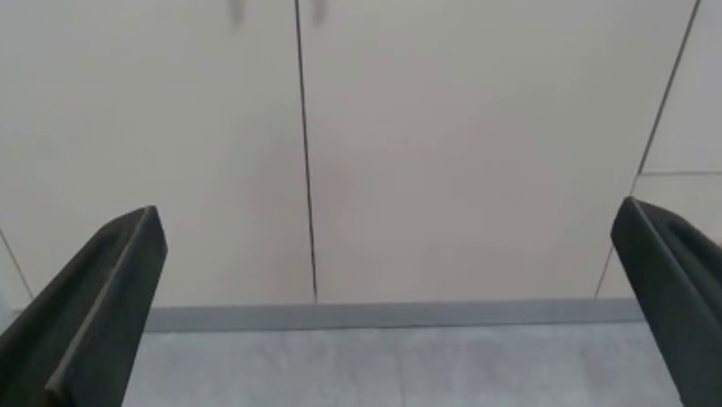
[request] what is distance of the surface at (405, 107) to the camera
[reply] About 26.5 inches.
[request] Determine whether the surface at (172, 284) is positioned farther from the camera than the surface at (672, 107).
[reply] Yes.
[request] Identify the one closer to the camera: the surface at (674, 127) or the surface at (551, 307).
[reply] The surface at (674, 127).
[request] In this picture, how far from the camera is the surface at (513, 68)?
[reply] About 25.7 inches.
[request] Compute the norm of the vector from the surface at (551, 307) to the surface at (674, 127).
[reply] About 14.1 inches.
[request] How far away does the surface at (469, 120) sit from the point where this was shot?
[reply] About 27.1 inches.
